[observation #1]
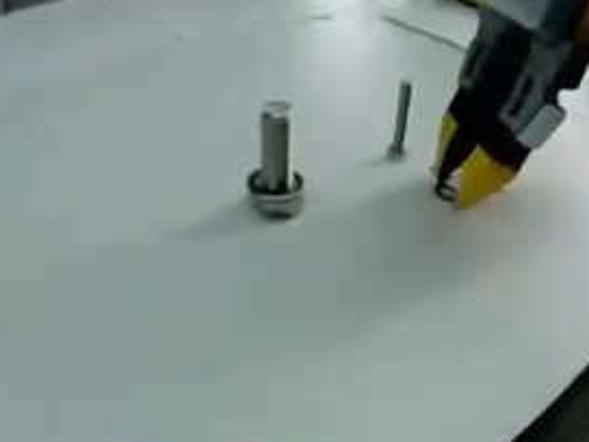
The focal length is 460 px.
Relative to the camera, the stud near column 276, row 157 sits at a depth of 268 mm.
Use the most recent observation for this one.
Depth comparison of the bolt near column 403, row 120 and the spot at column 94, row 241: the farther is the bolt near column 403, row 120.
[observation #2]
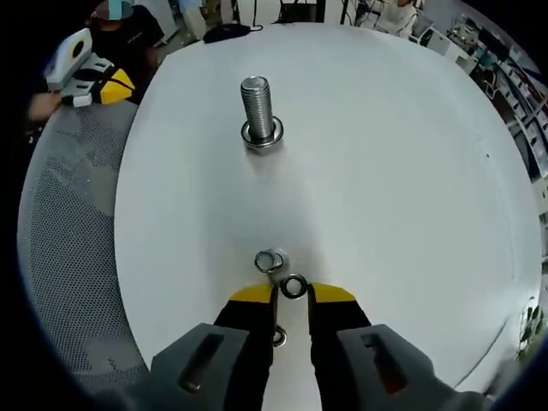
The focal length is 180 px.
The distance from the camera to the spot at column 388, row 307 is 113 mm.
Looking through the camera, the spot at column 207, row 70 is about 211 mm away.
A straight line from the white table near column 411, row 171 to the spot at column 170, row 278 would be 248 mm long.
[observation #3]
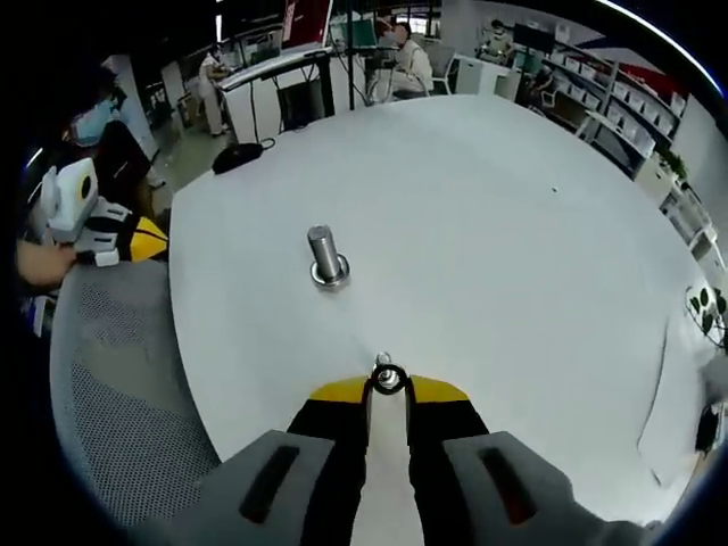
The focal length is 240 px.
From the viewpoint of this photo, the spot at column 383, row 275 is 236 mm away.
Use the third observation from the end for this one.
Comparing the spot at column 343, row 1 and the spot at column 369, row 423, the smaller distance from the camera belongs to the spot at column 369, row 423.
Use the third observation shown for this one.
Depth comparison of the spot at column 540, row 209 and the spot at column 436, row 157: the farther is the spot at column 436, row 157.
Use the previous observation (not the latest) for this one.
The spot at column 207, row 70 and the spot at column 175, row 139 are 149 mm apart.
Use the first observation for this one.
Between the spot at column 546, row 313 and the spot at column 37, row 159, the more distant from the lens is the spot at column 37, row 159.
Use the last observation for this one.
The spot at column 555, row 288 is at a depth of 222 mm.
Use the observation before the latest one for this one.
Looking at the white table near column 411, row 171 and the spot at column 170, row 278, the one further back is the white table near column 411, row 171.
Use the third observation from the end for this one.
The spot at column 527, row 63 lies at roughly 234 mm from the camera.
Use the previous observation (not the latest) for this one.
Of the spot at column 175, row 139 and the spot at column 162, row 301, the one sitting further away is the spot at column 175, row 139.
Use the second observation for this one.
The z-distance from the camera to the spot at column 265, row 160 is 153 mm.
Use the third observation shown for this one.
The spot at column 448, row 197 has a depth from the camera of 303 mm.
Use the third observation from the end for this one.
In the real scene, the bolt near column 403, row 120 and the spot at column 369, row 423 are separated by 223 mm, point to point.
